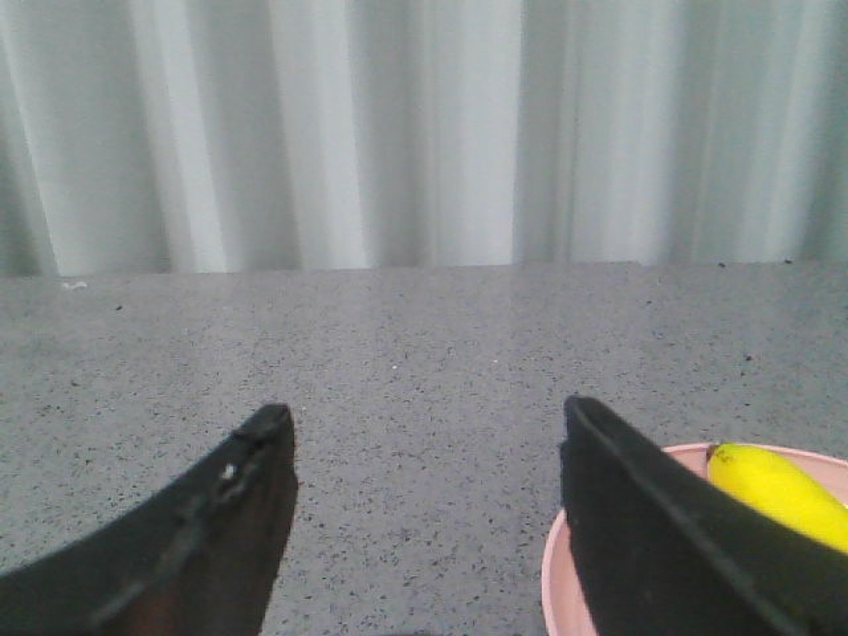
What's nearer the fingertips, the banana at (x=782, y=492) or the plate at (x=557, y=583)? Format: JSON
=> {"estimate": "plate"}
